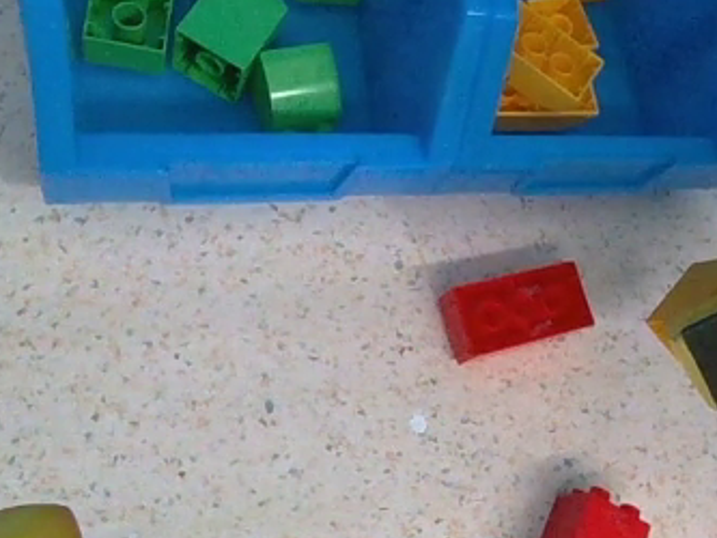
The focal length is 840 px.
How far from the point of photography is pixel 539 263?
15.80 inches

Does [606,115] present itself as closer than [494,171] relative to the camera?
No

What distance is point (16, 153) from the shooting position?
0.355m

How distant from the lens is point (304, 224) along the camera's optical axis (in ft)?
1.236

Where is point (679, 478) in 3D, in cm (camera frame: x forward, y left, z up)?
(38.5, -15.3, -10.1)

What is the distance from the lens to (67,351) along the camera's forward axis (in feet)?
1.107

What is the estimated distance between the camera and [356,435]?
0.354 metres

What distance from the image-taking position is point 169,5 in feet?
1.186

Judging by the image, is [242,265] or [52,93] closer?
[52,93]

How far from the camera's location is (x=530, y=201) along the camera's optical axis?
41.0 centimetres

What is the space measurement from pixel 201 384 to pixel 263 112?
0.388 feet

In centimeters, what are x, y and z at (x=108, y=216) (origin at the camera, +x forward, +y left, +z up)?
(35.7, 9.9, 2.2)

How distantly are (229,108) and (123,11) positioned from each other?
0.057 m

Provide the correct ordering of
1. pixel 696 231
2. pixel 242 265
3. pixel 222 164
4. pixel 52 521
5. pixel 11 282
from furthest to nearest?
pixel 696 231 > pixel 242 265 > pixel 11 282 > pixel 222 164 > pixel 52 521

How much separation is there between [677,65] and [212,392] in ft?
0.906

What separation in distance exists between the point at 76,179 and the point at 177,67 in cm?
9.2

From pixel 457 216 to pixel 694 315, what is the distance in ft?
0.415

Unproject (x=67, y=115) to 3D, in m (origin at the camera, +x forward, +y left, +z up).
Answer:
(0.289, 0.094, 0.051)

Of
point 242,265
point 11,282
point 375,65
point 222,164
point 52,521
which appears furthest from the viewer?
point 375,65

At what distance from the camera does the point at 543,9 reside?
0.412m

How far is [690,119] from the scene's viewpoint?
402mm

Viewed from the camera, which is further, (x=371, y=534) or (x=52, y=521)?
(x=371, y=534)

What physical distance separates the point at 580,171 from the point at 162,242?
0.182 m
